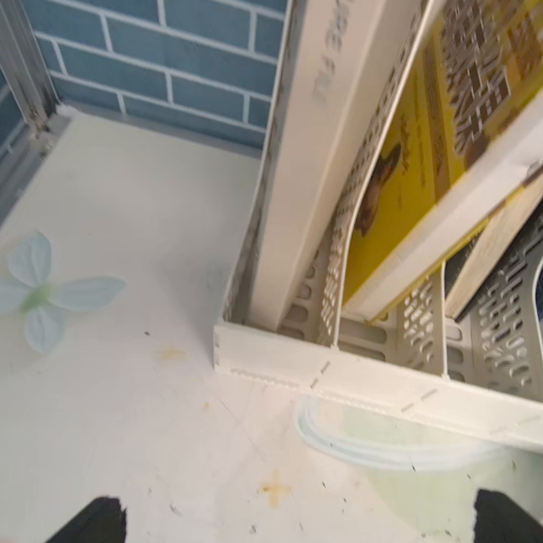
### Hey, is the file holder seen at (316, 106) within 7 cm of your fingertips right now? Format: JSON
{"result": false}

